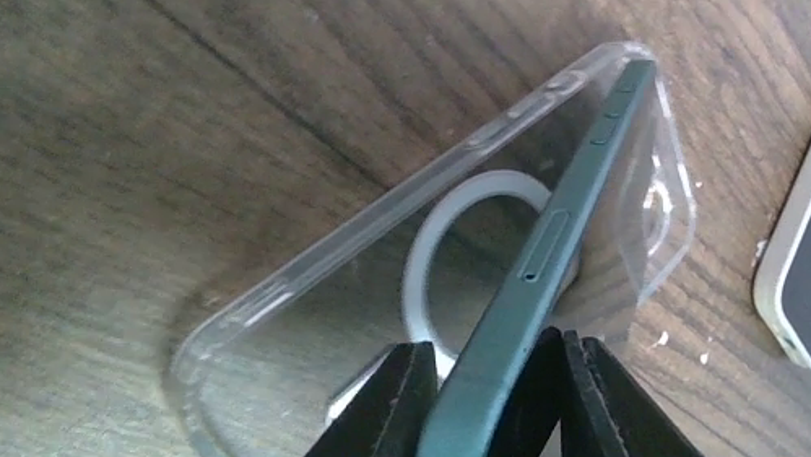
If we drive the gripper forward 3.8 cm, do the fingertips go past the point where they'd be even with the case located at 265,371?
Yes.

Say right or left: where are the gripper jaws relative to the case located at 265,371 in the photo?
Right.

